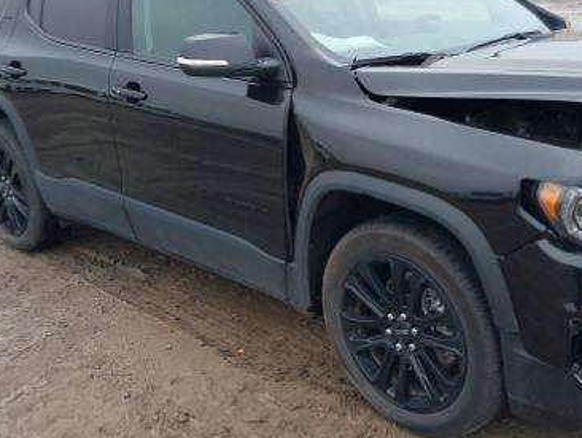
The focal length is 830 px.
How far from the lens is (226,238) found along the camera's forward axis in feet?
12.3

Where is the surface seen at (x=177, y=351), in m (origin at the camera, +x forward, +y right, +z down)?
(4.03, -0.54, 0.63)

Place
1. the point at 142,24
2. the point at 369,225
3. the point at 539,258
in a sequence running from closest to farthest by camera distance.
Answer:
the point at 539,258 < the point at 369,225 < the point at 142,24

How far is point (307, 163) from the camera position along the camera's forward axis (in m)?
3.26

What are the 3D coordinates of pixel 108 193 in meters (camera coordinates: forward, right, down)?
(4.43, -0.95, -0.14)

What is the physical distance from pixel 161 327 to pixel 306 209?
135 centimetres

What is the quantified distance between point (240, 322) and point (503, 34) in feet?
6.32

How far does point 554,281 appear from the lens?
252cm

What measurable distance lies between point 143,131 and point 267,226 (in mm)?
902

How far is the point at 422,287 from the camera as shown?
2.99 m

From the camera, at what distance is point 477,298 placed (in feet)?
9.15

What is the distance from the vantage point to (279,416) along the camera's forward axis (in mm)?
3438

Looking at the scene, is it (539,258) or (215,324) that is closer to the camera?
(539,258)

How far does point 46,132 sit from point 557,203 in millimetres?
3199

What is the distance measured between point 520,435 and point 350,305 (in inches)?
32.7

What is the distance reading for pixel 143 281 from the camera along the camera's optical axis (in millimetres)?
4853

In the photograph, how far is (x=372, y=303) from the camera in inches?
125

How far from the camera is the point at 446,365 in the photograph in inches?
120

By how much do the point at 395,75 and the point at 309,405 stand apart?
142 centimetres

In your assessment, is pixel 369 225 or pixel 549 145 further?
pixel 369 225

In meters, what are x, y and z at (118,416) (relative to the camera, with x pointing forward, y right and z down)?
(3.57, -0.71, 0.82)

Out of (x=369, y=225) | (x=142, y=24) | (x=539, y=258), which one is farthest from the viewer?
(x=142, y=24)

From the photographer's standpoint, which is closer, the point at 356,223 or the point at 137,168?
the point at 356,223
